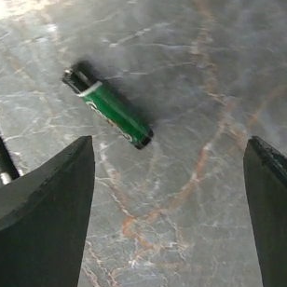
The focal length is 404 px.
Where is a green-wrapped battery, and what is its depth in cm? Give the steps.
Pixel: (108, 107)
Opposite edges: (70, 68), (149, 142)
Span in the image = √((149 − 70)² + (142 − 68)²) = 108 px
Physical span ≈ 4.5 cm
Depth = focal length × physical span / span in the image = 404 × 4.5 / 108 = 16.8 cm
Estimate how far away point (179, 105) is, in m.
0.164
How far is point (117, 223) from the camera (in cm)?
19.8
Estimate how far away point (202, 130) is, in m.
0.170
